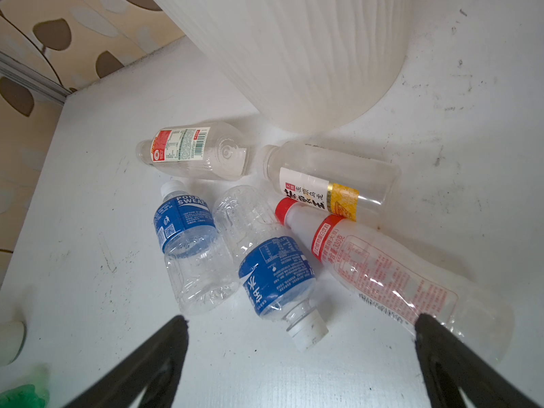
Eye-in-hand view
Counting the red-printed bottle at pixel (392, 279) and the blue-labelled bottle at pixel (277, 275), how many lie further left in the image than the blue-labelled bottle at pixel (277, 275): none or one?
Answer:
None.
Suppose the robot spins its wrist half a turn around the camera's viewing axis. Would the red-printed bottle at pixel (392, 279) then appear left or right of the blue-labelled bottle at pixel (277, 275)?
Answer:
Left.
